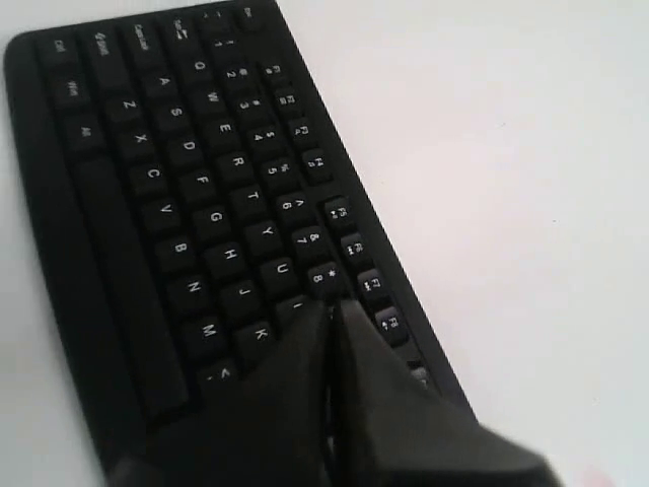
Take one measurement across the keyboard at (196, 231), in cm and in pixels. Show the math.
Real size ≈ 14.5 cm
Edges: (42, 264), (367, 196)
Size in the image = √((367 - 42)² + (264 - 196)²) = 332 px
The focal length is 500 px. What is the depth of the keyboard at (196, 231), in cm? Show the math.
Distance = focal length × real size / size in the image = 500 × 14.5 / 332 = 21.8 cm
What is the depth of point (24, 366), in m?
0.202
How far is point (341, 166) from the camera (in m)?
0.248
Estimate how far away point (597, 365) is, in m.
0.256
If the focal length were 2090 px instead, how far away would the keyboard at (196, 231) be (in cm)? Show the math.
Distance = focal length × real size / size in the image = 2090 × 14.5 / 332 = 91.3 cm
